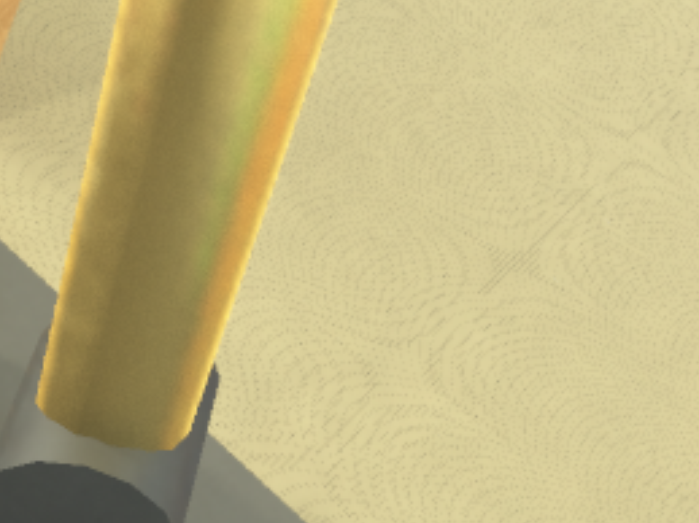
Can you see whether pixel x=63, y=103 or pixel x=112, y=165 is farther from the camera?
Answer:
pixel x=63, y=103
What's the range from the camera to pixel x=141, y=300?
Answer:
378 millimeters
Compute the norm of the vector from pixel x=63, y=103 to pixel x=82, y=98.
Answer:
45 millimeters
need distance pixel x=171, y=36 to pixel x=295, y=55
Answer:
33 millimeters
